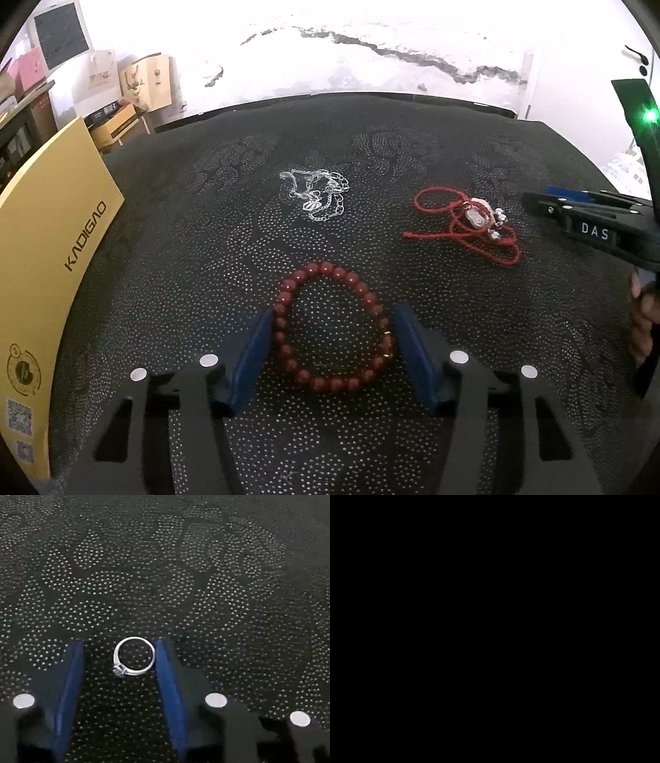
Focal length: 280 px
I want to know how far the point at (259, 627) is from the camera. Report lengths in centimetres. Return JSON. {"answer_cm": 14}
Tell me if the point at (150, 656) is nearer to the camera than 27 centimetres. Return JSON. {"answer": true}
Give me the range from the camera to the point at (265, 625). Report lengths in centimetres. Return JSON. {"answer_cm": 15}
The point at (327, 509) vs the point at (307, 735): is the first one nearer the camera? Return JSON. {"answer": false}
